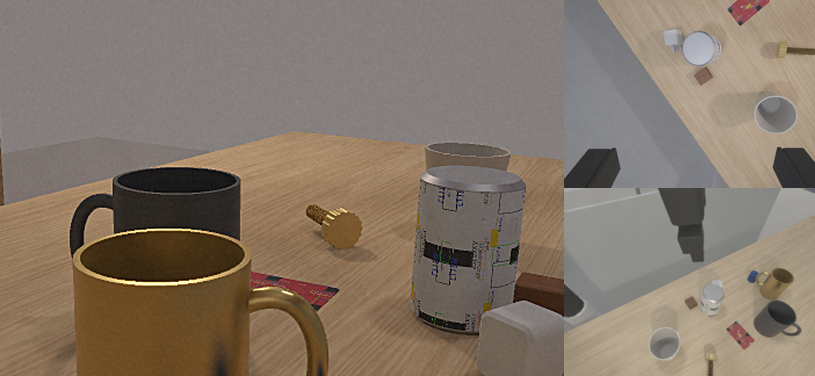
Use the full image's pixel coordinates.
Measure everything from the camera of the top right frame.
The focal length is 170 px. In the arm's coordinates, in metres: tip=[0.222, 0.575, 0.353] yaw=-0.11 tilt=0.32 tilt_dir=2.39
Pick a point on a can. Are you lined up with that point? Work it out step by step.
Can: at (701, 48)
Where the gripper would land: (733, 74)
Gap right in the picture ≈ -0.063 m
Gap up in the picture ≈ 0.064 m
Picture right, in the arm's axes = (cos(yaw), sin(yaw)) = (cos(-0.11), sin(-0.11)) = (0.994, -0.110)
Picture up, in the arm's axes = (-sin(yaw), cos(yaw)) = (0.110, 0.994)
Move = gap right · picture right + gap up · picture up = -0.063 · (0.994, -0.110) + 0.064 · (0.110, 0.994) = (-0.056, 0.071) m
Goal = tip + move = (0.222, 0.575) + (-0.056, 0.071) = (0.166, 0.646) m
Distance to move = √((-0.056)² + 0.071²) = 0.090 m
Lined up (within 0.02 m)? 0.090 ≥ 0.02, so no
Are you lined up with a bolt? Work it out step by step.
Bolt: at (785, 50)
Where the gripper would land: (733, 74)
Gap right in the picture ≈ 0.113 m
Gap up in the picture ≈ 0.063 m
Picture right, in the arm's axes = (cos(yaw), sin(yaw)) = (cos(-0.11), sin(-0.11)) = (0.994, -0.110)
Picture up, in the arm's axes = (-sin(yaw), cos(yaw)) = (0.110, 0.994)
Move = gap right · picture right + gap up · picture up = 0.113 · (0.994, -0.110) + 0.063 · (0.110, 0.994) = (0.119, 0.050) m
Goal = tip + move = (0.222, 0.575) + (0.119, 0.050) = (0.341, 0.625) m
Distance to move = √(0.119² + 0.050²) = 0.129 m
Lined up (within 0.02 m)? 0.129 ≥ 0.02, so no
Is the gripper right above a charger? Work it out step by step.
Charger: at (673, 38)
Where the gripper would land: (733, 74)
Gap right in the picture ≈ -0.153 m
Gap up in the picture ≈ 0.089 m
Picture right, in the arm's axes = (cos(yaw), sin(yaw)) = (cos(-0.11), sin(-0.11)) = (0.994, -0.110)
Picture up, in the arm's axes = (-sin(yaw), cos(yaw)) = (0.110, 0.994)
Move = gap right · picture right + gap up · picture up = -0.153 · (0.994, -0.110) + 0.089 · (0.110, 0.994) = (-0.142, 0.105) m
Goal = tip + move = (0.222, 0.575) + (-0.142, 0.105) = (0.080, 0.680) m
Distance to move = √((-0.142)² + 0.105²) = 0.177 m
Lined up (within 0.02 m)? 0.177 ≥ 0.02, so no
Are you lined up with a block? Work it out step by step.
Block: at (703, 76)
Where the gripper would land: (733, 74)
Gap right in the picture ≈ -0.079 m
Gap up in the picture ≈ -0.008 m
Picture right, in the arm's axes = (cos(yaw), sin(yaw)) = (cos(-0.11), sin(-0.11)) = (0.994, -0.110)
Picture up, in the arm's axes = (-sin(yaw), cos(yaw)) = (0.110, 0.994)
Move = gap right · picture right + gap up · picture up = -0.079 · (0.994, -0.110) + (-0.008) · (0.110, 0.994) = (-0.079, 0.001) m
Goal = tip + move = (0.222, 0.575) + (-0.079, 0.001) = (0.143, 0.576) m
Distance to move = √((-0.079)² + 0.001²) = 0.079 m
Lined up (within 0.02 m)? 0.079 ≥ 0.02, so no
